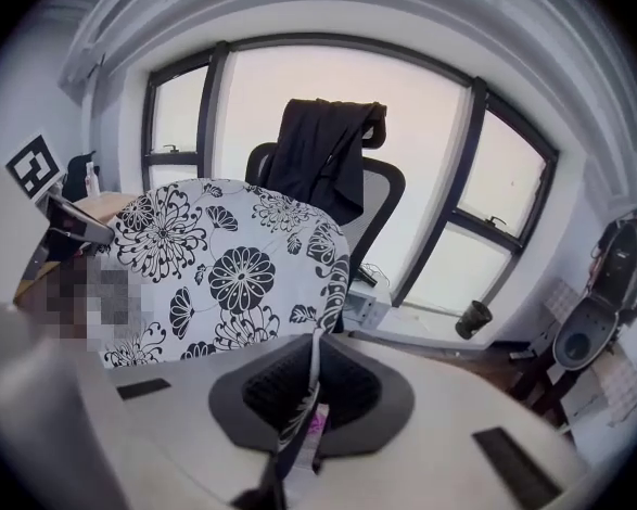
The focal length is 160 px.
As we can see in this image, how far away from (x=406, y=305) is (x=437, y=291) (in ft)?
0.916

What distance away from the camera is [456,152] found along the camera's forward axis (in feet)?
2.217

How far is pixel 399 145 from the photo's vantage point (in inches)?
30.12

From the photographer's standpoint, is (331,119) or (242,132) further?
(242,132)

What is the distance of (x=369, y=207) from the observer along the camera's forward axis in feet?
1.396

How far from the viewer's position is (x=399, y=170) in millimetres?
391

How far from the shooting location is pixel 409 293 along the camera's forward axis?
117.9cm

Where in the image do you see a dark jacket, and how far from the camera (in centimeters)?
(319,149), 42.7 centimeters

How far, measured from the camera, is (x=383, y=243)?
1038mm

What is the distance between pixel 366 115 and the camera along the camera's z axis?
14.86 inches

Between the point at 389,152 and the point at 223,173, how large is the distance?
1.121 metres

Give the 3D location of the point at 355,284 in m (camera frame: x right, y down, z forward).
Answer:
(0.213, 0.173, 0.924)

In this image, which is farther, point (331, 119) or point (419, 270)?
point (419, 270)

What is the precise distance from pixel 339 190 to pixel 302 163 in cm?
15.1

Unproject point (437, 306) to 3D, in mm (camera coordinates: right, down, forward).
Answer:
(1018, 440, 1187)

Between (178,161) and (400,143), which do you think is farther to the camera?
(178,161)

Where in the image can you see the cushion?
[214, 268]

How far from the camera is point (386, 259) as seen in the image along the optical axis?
1083mm

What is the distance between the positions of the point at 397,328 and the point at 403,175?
3.265 feet
